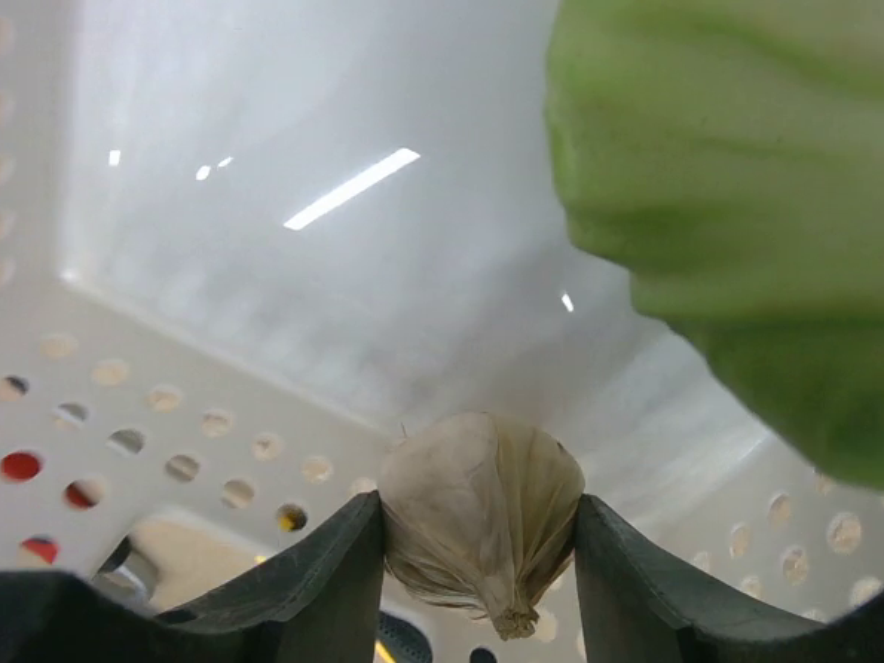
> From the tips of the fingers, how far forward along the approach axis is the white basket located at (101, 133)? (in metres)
Something like 0.061 m.
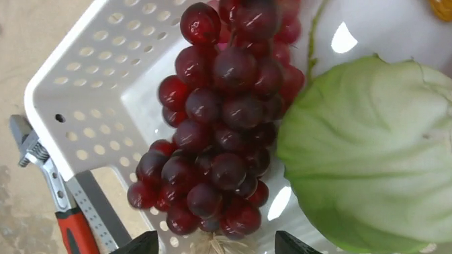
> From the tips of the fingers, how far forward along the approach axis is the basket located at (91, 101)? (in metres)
Something like 0.120 m.
